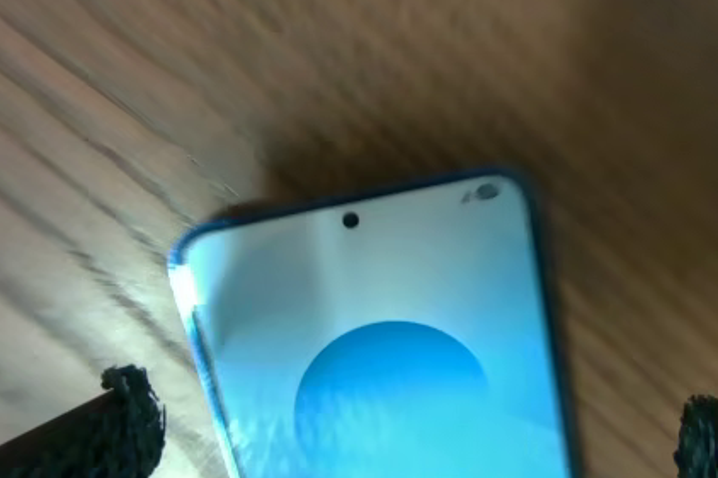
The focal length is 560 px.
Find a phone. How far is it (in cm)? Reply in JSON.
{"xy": [364, 300], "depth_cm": 11.8}
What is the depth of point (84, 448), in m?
0.08
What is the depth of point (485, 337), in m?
0.12
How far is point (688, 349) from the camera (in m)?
0.13
